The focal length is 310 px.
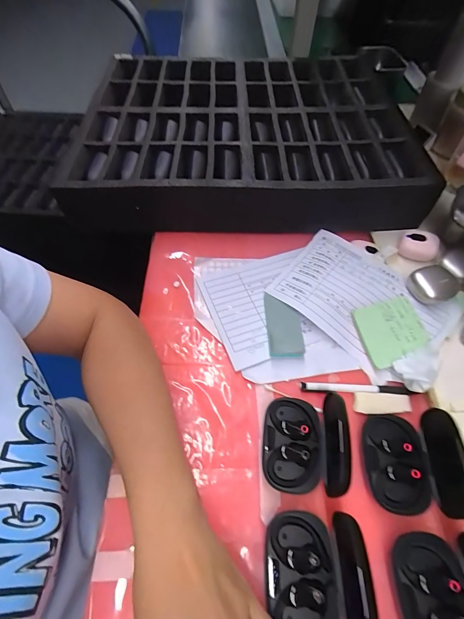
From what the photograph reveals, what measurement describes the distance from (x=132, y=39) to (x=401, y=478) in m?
1.092

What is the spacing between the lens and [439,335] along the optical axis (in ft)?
1.232

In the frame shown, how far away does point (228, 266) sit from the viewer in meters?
0.447

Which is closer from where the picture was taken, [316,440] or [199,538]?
[199,538]

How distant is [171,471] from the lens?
0.829ft

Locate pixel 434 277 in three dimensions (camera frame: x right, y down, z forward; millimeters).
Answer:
(255, -41, 389)

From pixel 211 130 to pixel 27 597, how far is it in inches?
22.44

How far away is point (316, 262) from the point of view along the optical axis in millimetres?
431

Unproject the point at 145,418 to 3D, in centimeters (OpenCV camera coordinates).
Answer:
(-7.6, 9.6, 27.1)

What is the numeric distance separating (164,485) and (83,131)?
1.727 feet

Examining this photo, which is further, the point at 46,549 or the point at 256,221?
the point at 256,221

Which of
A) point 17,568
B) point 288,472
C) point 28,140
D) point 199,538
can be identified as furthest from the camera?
point 28,140

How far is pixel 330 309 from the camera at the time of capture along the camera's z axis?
15.51 inches

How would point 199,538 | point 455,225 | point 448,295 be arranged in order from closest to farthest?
point 199,538 < point 448,295 < point 455,225

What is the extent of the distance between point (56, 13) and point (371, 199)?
1.020m

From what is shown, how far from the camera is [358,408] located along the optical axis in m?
0.343

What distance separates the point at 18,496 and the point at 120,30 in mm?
1056

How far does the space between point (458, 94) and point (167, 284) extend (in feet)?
1.950

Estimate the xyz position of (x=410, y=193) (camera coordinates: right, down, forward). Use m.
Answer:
(0.254, -0.165, 0.439)

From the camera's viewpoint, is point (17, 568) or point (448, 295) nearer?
point (17, 568)

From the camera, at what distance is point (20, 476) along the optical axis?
20.7cm

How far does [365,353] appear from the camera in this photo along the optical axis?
38.1 cm

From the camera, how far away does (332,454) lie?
0.294m
